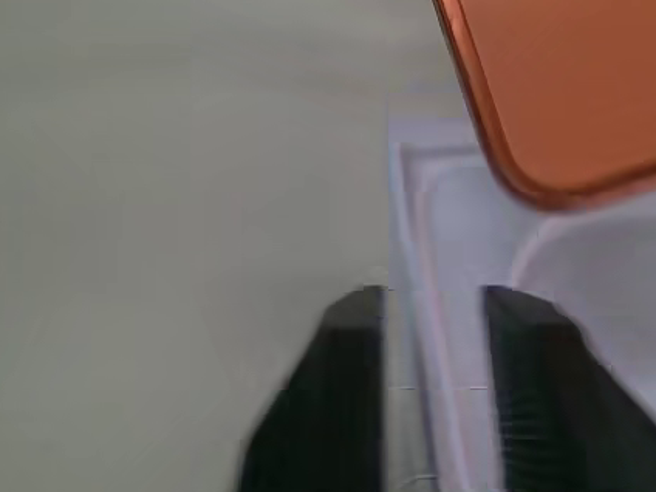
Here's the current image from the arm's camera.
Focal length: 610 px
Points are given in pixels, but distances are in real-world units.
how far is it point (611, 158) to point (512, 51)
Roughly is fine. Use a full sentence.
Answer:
The estimated distance from point (512, 51) to point (611, 158) is 25 millimetres.
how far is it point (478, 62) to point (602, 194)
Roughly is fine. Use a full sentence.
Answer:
The estimated distance from point (602, 194) to point (478, 62) is 30 millimetres.
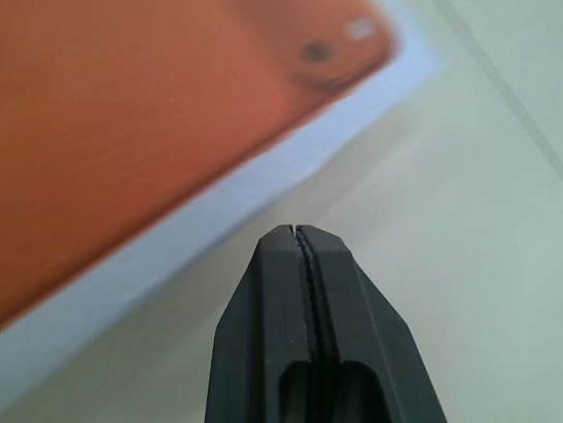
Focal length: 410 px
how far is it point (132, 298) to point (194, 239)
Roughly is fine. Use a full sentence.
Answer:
The estimated distance from point (194, 239) to point (132, 298) is 19 millimetres.
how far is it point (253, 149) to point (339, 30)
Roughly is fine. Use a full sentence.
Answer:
The estimated distance from point (339, 30) to point (253, 149) is 47 millimetres.
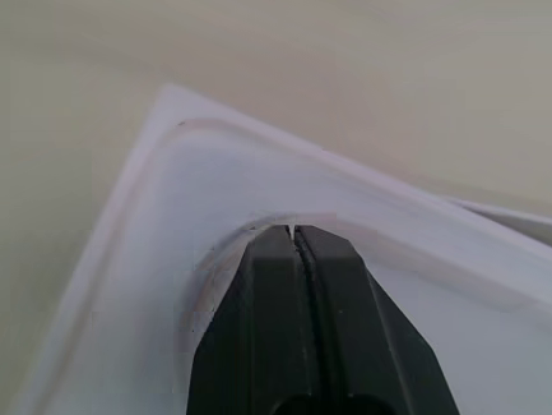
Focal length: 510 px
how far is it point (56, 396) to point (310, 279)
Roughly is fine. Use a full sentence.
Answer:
The estimated distance from point (310, 279) to point (56, 396) is 49 millimetres.
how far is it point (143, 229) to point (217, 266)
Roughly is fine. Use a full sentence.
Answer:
The estimated distance from point (217, 266) to point (143, 229) is 17 millimetres.
